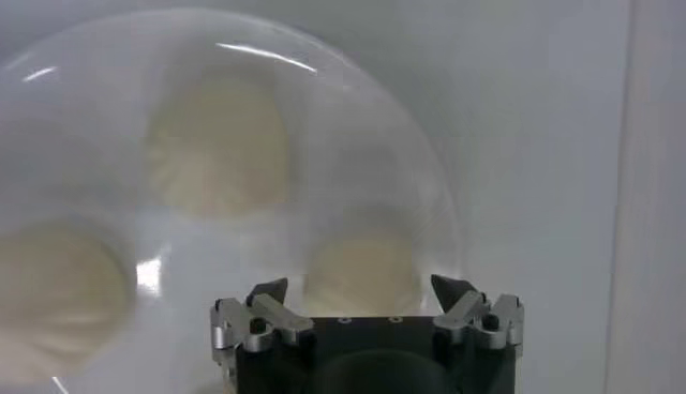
[request] Which is closer: the point at (138, 85), the point at (588, 240)?
Options: the point at (588, 240) | the point at (138, 85)
[reply] the point at (138, 85)
[request] Which is nearer to the camera, would you say: the point at (106, 185) or the point at (632, 200)?
Options: the point at (632, 200) | the point at (106, 185)
[reply] the point at (106, 185)
[request] Tell me the distance from the camera to the point at (367, 96).
Options: 3.5 inches | 5.6 inches | 8.8 inches | 13.9 inches
[reply] 8.8 inches
[request] How far away from the viewer does the point at (31, 139) sit?
Options: 18.7 inches | 11.8 inches | 7.4 inches
[reply] 7.4 inches
[request] Less than 4 inches from the camera: is that where the point at (59, 178) is?
Options: No | Yes
[reply] No
